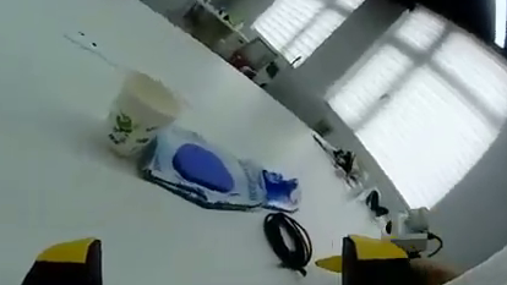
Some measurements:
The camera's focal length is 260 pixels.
Estimate the actual length of the paper cup located at (x=145, y=107).

95 mm

